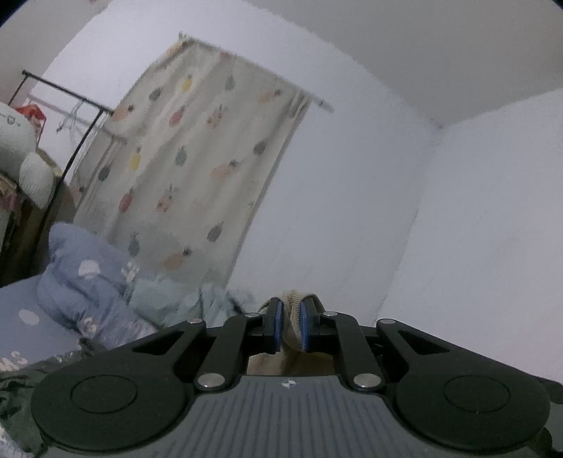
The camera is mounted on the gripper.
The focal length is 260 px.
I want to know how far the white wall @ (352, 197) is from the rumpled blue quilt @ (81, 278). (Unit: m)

approx. 1.44 m

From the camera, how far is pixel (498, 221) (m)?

approx. 1.01 m

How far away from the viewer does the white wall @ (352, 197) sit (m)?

approx. 1.54 m

